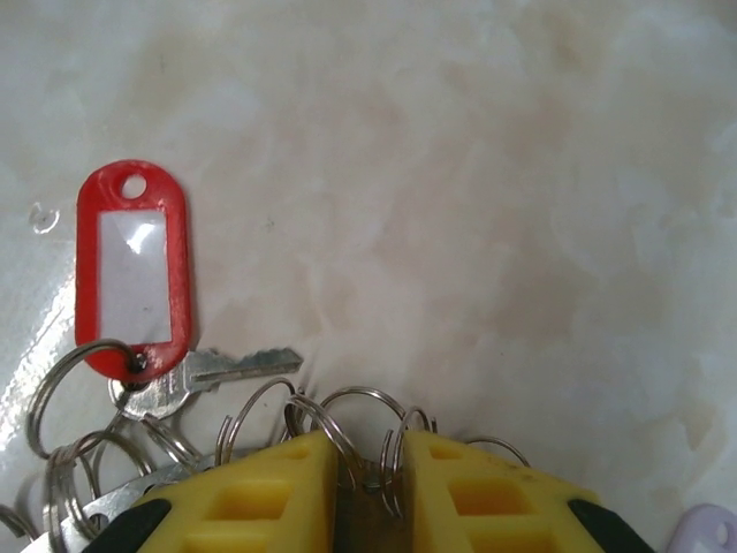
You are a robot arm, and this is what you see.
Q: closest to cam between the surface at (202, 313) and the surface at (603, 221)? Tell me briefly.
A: the surface at (202, 313)
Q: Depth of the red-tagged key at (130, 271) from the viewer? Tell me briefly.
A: 3.9 inches, roughly.
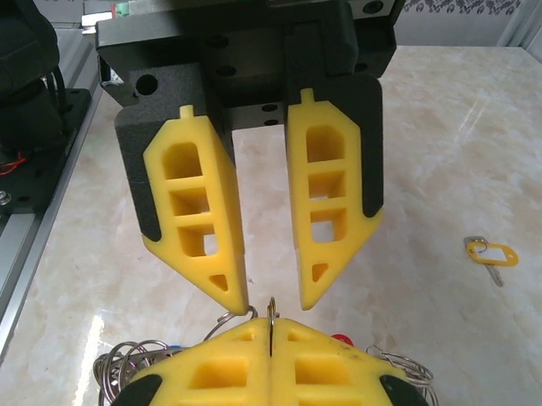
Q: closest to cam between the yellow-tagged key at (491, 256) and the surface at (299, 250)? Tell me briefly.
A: the surface at (299, 250)
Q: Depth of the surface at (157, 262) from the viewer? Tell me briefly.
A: 11.6 inches, roughly.
